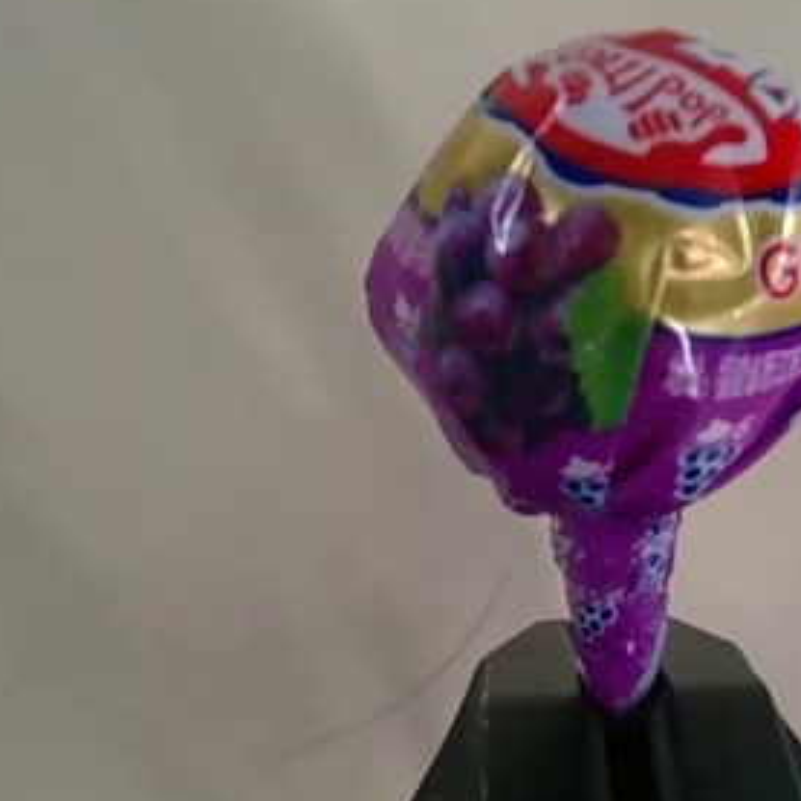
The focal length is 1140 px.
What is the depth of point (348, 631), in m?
0.12
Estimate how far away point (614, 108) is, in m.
0.07
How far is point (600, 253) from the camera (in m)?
0.06
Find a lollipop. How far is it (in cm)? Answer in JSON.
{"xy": [626, 270], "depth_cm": 6.3}
